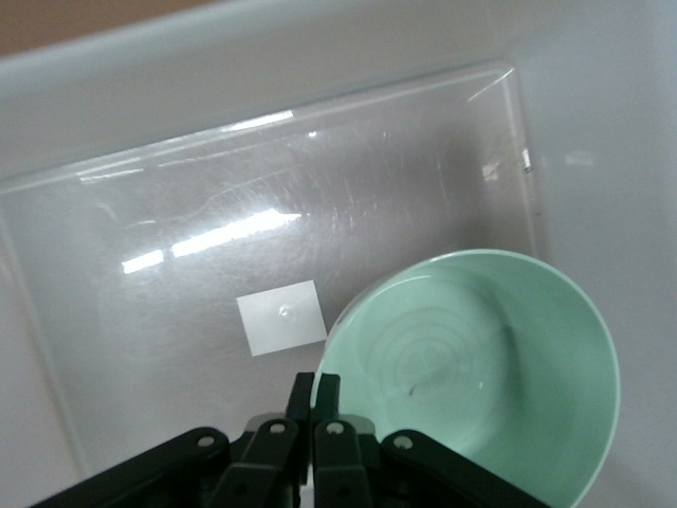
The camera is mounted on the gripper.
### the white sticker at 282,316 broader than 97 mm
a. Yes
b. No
b.

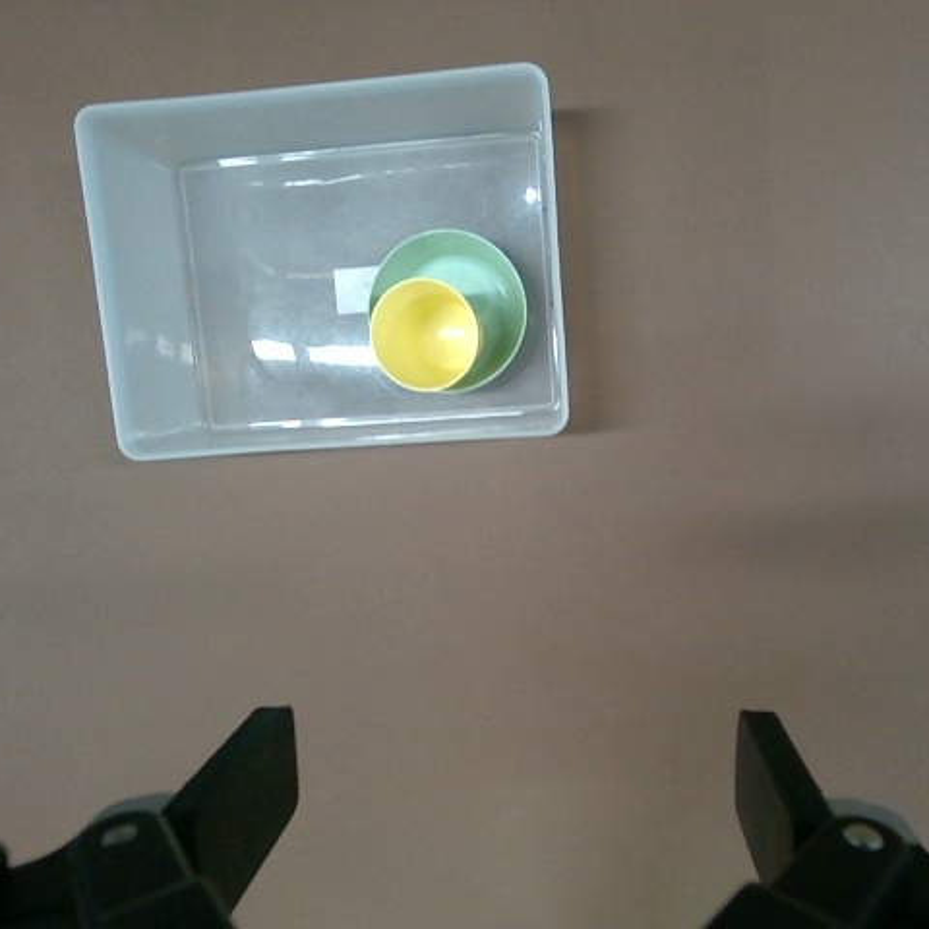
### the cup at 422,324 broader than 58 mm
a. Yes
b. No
a.

